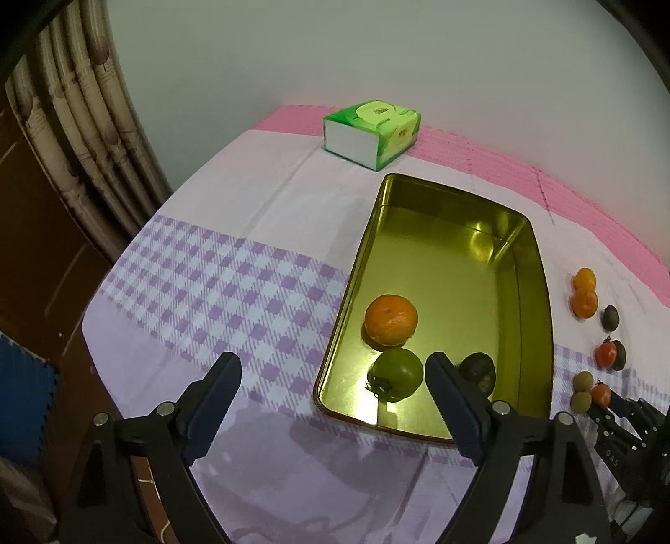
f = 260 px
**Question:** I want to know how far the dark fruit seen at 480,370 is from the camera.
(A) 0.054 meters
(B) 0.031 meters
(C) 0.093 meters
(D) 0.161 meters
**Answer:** (D)

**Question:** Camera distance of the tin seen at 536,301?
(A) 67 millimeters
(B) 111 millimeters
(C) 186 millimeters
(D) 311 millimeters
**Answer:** (C)

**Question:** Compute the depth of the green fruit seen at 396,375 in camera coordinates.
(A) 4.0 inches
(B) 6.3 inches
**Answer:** (B)

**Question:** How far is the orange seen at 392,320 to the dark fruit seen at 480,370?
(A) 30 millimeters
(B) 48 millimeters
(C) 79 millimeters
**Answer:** (C)

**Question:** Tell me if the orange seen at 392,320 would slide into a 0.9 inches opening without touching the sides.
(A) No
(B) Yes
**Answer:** (A)

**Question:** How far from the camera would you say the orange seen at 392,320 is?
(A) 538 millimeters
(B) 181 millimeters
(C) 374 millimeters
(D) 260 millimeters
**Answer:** (B)

